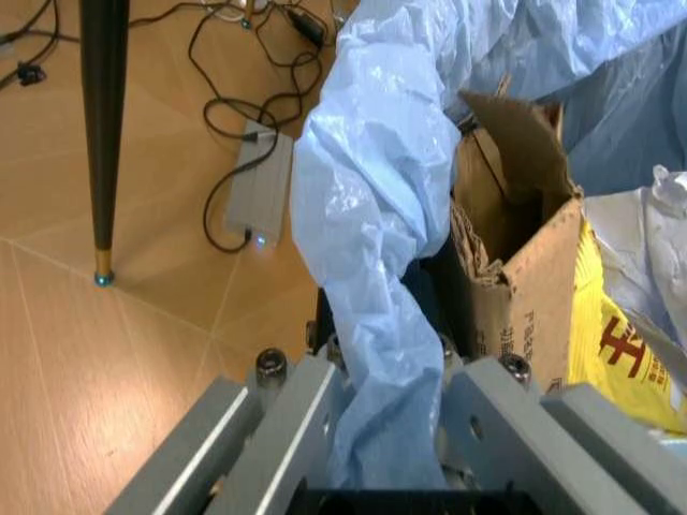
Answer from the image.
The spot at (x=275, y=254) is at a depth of 34.0 in.
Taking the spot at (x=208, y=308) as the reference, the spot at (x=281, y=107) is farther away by 11.8 in.
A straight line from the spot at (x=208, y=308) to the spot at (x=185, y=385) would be 5.1 in long.
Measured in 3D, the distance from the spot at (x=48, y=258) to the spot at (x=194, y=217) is 10.9 in.
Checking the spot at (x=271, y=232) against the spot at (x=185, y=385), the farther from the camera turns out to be the spot at (x=271, y=232).
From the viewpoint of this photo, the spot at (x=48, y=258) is 26.4 in away.
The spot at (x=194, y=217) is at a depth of 32.1 in.
